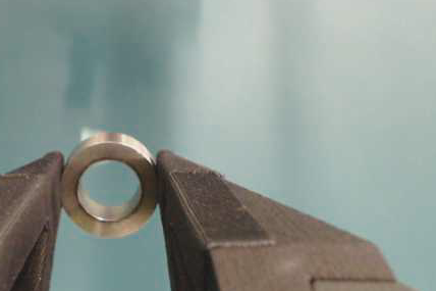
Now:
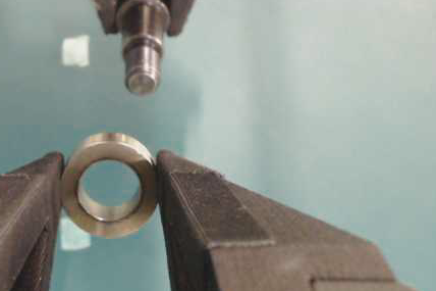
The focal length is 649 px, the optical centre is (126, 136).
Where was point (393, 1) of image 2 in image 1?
out of view
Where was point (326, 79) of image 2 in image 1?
[344, 3]
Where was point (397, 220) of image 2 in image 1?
[412, 137]
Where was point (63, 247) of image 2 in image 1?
hidden
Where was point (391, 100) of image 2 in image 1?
[408, 25]
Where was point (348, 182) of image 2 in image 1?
[365, 101]
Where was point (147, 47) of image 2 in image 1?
moved
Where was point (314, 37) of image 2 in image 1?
out of view
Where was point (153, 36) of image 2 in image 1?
moved
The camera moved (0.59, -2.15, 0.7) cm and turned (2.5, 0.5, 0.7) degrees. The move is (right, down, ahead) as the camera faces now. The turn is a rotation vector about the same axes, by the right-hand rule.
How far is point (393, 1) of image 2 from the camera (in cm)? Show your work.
Same point in image 1: out of view, so can't triangulate
Estimated depth ≈ 29.1 cm
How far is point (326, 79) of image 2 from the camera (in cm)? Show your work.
Same point in image 1: (344, 3)
Lens distortion: small
Corrected for the turn = (344, 3) rotated by (-2.5, -0.5, -0.7) degrees = (335, 30)
Parallax in y = 30 - 79 = -49 px
Pixels from centre = 30 - 136 = -106 px
Depth = (focal length × move down - pixels from centre × move ahead) / parallax = (649 × (-2.15) - (-106) × 0.7) / (-49) = (-1395.35 - (-74.2)) / (-49) = -1321.15 / (-49) = 27.0 cm
